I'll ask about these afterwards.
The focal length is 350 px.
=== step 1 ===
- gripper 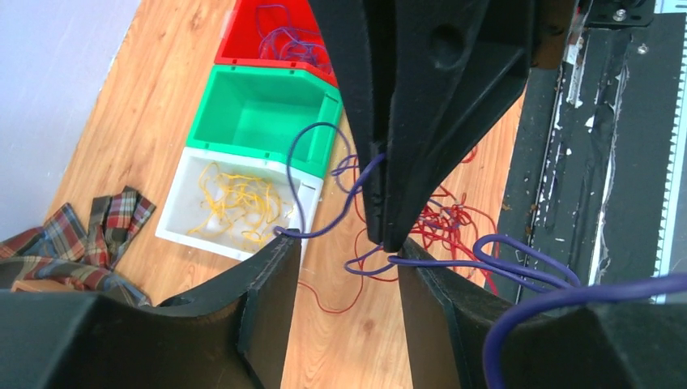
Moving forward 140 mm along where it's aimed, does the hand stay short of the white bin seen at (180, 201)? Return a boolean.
true
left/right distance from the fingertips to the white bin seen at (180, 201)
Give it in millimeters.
222 mm left
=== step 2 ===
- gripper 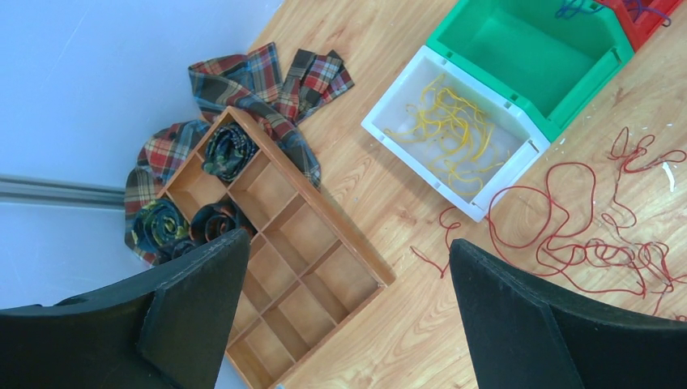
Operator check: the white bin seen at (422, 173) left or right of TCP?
right
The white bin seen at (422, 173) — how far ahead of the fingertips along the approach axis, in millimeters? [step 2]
199 mm
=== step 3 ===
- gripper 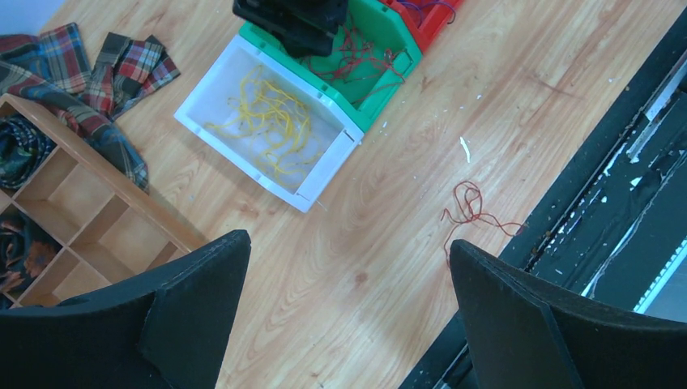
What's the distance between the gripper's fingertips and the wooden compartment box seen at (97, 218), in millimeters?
392 mm
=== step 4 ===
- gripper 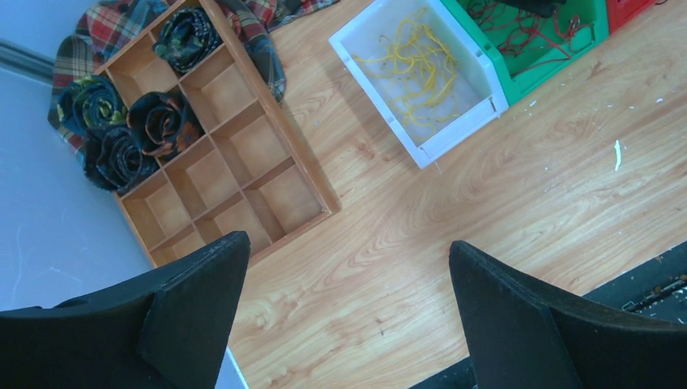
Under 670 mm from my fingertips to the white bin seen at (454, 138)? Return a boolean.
true
